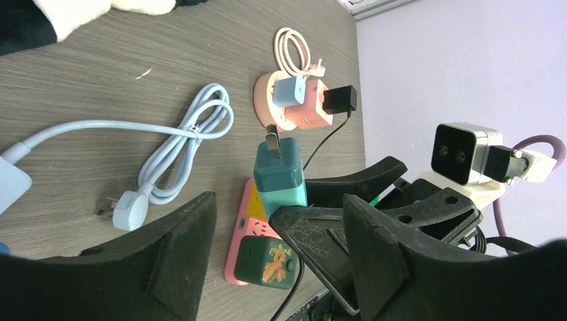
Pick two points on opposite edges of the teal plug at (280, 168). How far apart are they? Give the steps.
Actual span ≈ 2.7 cm
Edges: (254, 174), (301, 165)
Span in the image = √((301 - 254)² + (174 - 165)²) = 48 px
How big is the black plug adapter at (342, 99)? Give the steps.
Actual span ≈ 5.4 cm
Edges: (323, 102), (356, 97)
Span in the image = √((356 - 323)² + (102 - 97)²) = 33 px
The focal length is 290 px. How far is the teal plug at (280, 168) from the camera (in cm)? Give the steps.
Depth = focal length × actual span / span in the image = 290 × 2.7 / 48 = 16.3 cm
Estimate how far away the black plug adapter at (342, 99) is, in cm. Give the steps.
Depth = focal length × actual span / span in the image = 290 × 5.4 / 33 = 47.5 cm
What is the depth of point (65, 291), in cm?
5.0
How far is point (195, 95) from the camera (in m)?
0.372
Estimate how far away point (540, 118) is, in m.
0.650
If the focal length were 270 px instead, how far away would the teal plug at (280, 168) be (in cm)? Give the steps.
Depth = focal length × actual span / span in the image = 270 × 2.7 / 48 = 15.2 cm
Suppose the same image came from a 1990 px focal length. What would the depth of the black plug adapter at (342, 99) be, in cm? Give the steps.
Depth = focal length × actual span / span in the image = 1990 × 5.4 / 33 = 325.6 cm
